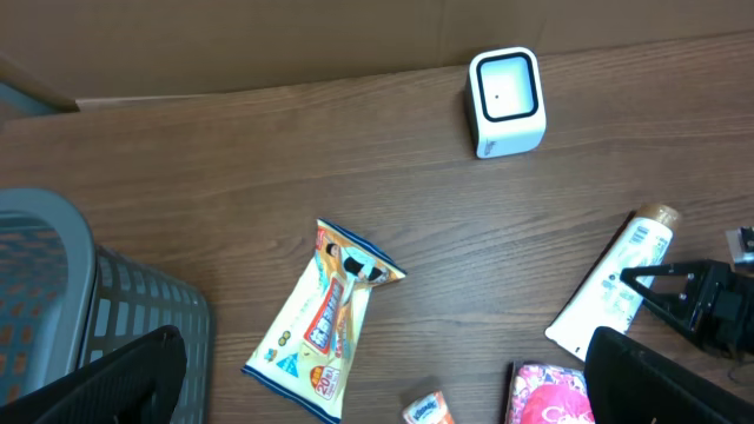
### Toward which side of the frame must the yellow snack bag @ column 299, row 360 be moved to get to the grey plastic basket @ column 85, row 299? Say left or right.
left

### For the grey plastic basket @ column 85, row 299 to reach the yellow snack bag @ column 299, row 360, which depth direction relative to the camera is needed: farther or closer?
farther

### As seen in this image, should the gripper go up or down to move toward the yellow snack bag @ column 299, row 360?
down

